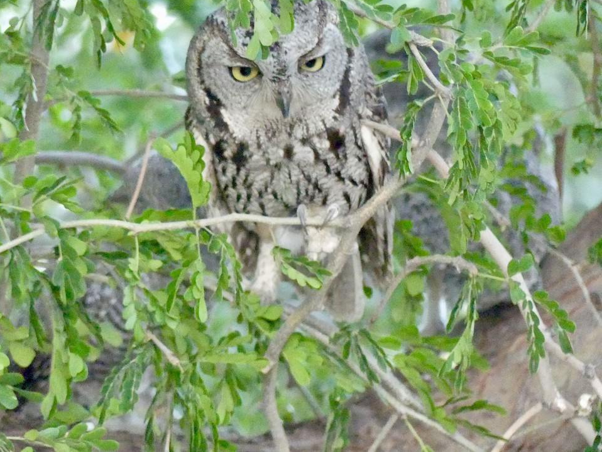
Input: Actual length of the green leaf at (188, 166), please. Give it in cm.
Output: 4.7 cm.
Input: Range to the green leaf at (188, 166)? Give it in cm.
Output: 78.0 cm.
